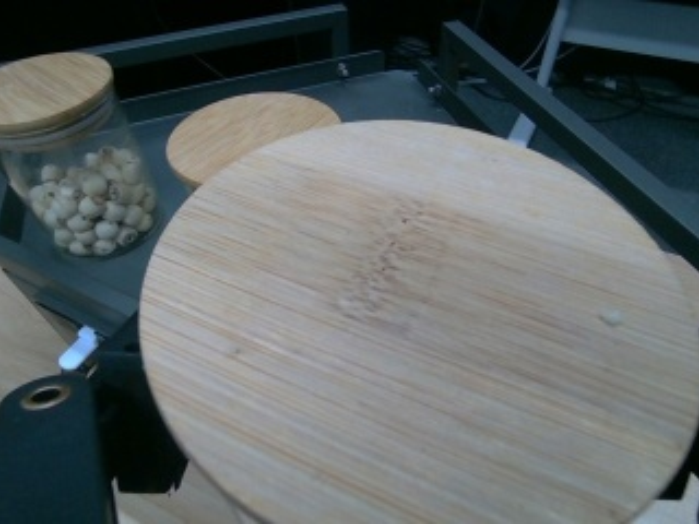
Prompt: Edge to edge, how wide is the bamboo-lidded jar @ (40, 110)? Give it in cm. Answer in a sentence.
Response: Side to side, the width of the bamboo-lidded jar @ (40, 110) is about 6.5 cm.

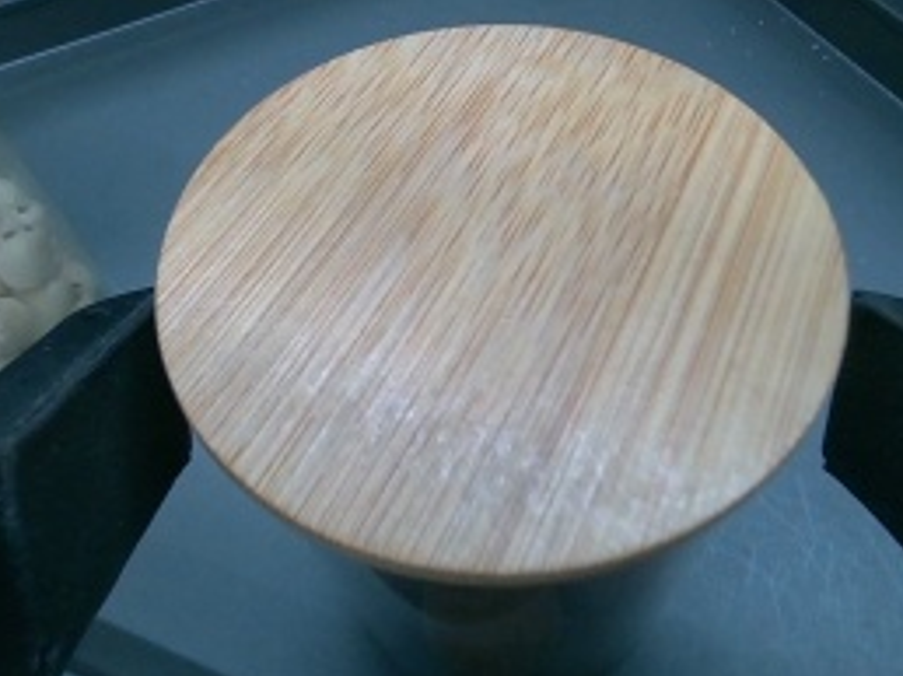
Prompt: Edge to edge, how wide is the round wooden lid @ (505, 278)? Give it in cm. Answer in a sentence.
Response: Side to side, the width of the round wooden lid @ (505, 278) is about 6.4 cm.

